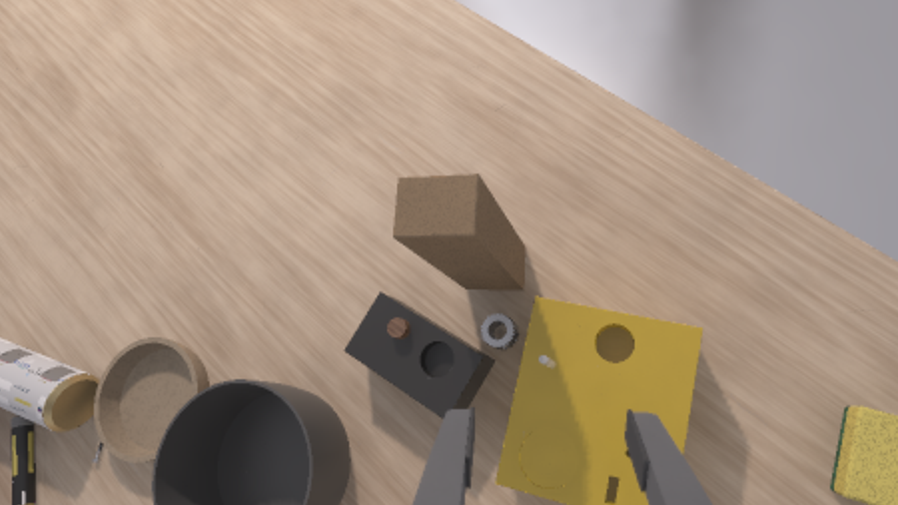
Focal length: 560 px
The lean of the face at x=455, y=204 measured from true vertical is 90°.
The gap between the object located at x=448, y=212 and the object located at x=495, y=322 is 0.022 m.
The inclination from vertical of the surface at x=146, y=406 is 90°.
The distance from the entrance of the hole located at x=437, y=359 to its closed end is 0.012 m.
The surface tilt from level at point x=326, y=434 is 87°.
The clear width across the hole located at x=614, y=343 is 0.026 m.
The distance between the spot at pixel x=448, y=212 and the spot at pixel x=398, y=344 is 0.152 m.
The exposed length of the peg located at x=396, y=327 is 0.010 m.
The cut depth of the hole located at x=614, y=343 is 0.018 m.
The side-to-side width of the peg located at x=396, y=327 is 0.015 m.
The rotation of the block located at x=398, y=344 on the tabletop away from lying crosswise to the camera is 33°.
